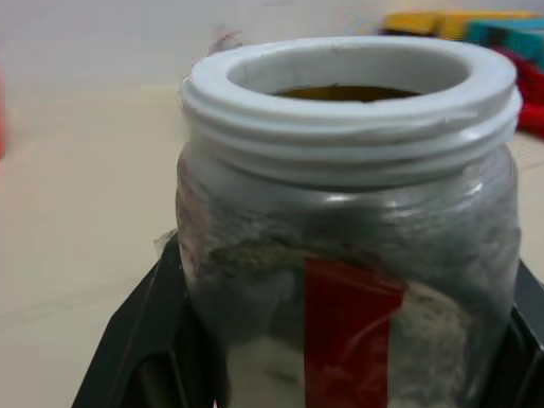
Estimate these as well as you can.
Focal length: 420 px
the surface at <497, 90> camera range: 0.06 m
the surface at <229, 387> depth from viewpoint: 0.07 m
distance camera to the surface at <473, 370>: 0.06 m
